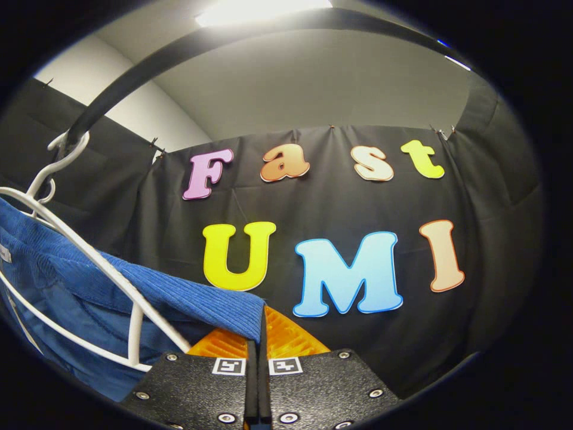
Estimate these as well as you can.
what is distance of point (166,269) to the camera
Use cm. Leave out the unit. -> 66.8
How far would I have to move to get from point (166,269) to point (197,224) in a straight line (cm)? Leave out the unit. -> 27.2
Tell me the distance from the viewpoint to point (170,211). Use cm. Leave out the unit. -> 82.2
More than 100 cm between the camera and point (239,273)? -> no
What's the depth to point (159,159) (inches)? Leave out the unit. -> 39.6
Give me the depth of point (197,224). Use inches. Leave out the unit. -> 30.4
